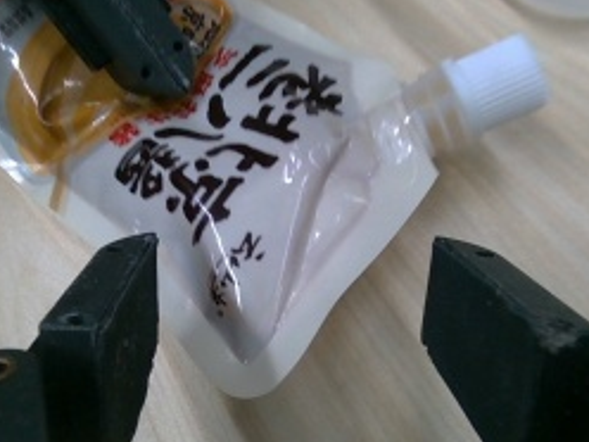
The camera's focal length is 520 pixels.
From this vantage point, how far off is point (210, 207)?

114 mm

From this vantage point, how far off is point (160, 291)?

105 mm

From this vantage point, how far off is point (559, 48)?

151 mm

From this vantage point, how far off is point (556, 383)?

68 mm

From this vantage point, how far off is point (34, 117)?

140 mm

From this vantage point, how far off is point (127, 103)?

136 mm

